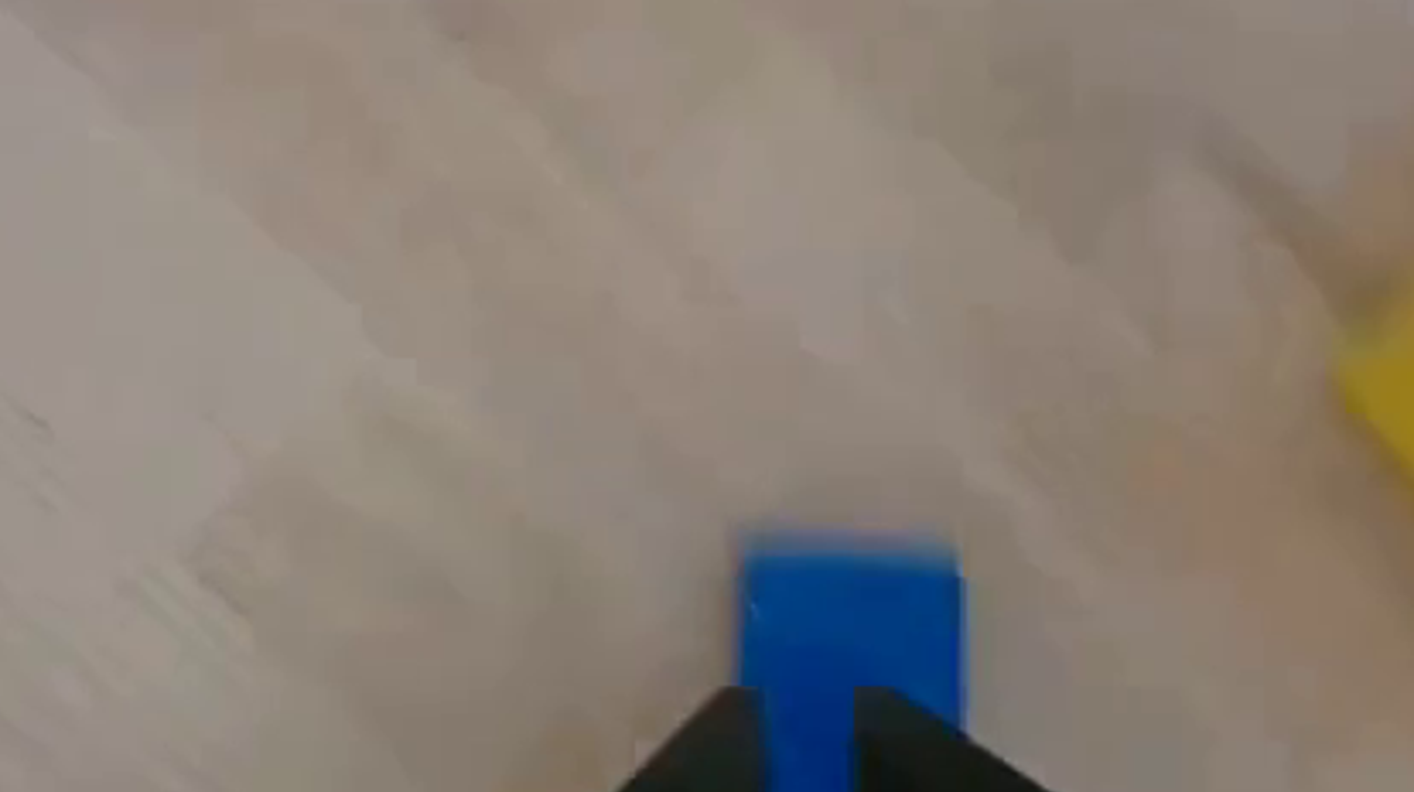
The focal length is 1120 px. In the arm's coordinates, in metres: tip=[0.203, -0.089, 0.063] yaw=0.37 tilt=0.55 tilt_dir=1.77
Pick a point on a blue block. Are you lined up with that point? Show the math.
Blue block: pixel (852, 602)
Spot straight below the gripper: (713, 745)
Gap right in the picture ≈ 0.019 m
Gap up in the picture ≈ 0.022 m
Picture right, in the arm's axes = (cos(yaw), sin(yaw)) = (cos(0.37), sin(0.37)) = (0.932, 0.362)
Picture up, in the arm's axes = (-sin(yaw), cos(yaw)) = (-0.362, 0.932)
Move = gap right · picture right + gap up · picture up = 0.019 · (0.932, 0.362) + 0.022 · (-0.362, 0.932) = (0.010, 0.027) m
Goal = tip + move = (0.203, -0.089) + (0.010, 0.027) = (0.213, -0.062) m
Distance to move = √(0.010² + 0.027²) = 0.029 m
Lined up (within 0.02 m)? 0.029 ≥ 0.02, so no
